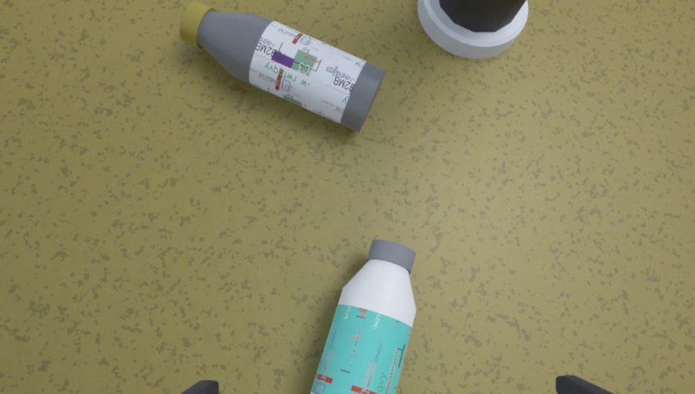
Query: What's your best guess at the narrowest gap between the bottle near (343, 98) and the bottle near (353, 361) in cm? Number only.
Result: 8.2
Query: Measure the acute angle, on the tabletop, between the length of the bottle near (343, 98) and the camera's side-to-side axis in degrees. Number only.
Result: 23
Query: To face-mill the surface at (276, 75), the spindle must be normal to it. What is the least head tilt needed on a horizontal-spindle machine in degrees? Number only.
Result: 35
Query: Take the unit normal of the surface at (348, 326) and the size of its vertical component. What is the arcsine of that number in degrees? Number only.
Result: 49
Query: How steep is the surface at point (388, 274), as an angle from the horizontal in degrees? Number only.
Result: 26
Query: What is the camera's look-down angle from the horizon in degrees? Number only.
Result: 71
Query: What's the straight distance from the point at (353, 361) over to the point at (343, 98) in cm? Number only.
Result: 17.0
